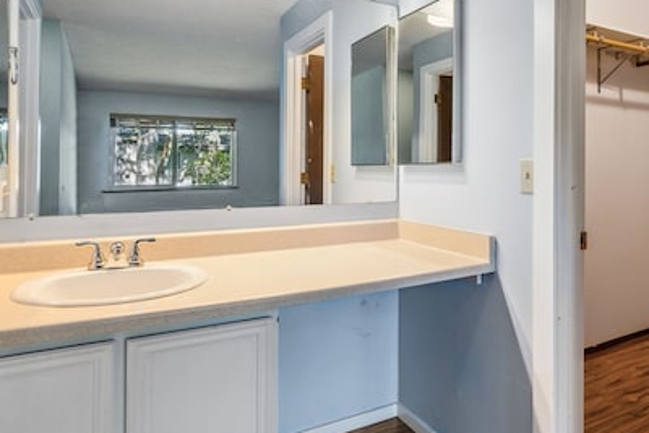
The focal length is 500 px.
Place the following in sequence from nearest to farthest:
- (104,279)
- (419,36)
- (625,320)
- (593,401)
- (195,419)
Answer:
(195,419) < (104,279) < (419,36) < (593,401) < (625,320)

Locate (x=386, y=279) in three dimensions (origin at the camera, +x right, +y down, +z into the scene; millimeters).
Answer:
(195, 188, 1513)

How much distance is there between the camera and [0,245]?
169 cm

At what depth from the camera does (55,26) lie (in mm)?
1748

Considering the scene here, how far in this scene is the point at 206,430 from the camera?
1.38m

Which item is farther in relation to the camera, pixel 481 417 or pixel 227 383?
pixel 481 417

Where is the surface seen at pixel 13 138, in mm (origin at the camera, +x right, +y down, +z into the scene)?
(-935, -247, 1696)

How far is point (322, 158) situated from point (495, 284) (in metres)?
0.89

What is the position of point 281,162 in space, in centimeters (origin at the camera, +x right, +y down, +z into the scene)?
(-16, -22, 206)

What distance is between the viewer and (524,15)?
1461mm

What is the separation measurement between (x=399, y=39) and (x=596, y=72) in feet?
5.11

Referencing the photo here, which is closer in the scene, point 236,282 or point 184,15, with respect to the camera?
point 236,282

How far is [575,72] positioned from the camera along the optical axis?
1346 mm

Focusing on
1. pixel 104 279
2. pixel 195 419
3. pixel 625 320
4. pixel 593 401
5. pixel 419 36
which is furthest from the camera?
pixel 625 320

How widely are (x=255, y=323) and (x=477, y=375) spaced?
2.92 feet

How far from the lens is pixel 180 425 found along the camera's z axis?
1.36 meters

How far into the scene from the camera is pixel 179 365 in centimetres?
135

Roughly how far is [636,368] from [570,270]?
179 centimetres

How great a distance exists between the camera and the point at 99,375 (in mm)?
1292

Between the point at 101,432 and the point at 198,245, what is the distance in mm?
716

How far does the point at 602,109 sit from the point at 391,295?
1839 millimetres

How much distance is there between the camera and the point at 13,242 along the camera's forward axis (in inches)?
67.5

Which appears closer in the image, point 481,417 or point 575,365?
point 575,365
